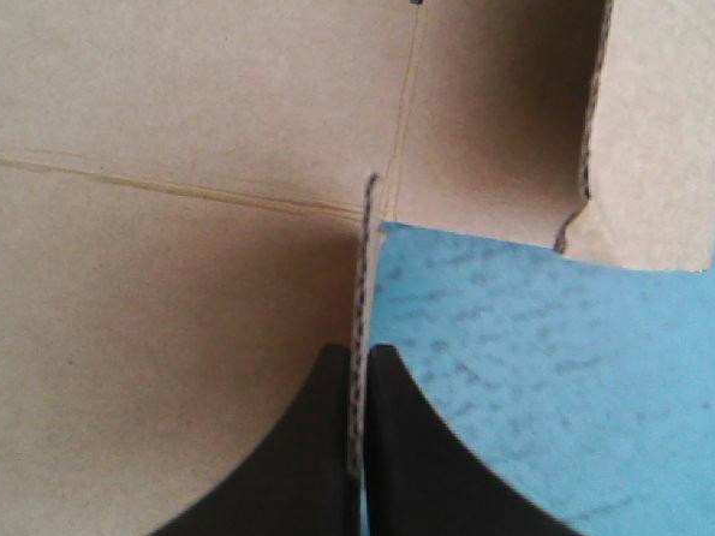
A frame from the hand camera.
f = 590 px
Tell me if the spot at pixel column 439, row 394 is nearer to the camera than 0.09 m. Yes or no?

No.

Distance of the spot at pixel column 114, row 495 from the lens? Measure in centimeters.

About 16.5 cm.

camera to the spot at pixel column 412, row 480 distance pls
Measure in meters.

About 0.075 m.

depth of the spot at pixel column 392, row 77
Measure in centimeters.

About 16.0 cm.

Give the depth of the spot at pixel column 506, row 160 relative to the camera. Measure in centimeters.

About 16.9 cm.

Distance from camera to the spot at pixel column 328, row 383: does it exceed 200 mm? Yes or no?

No.

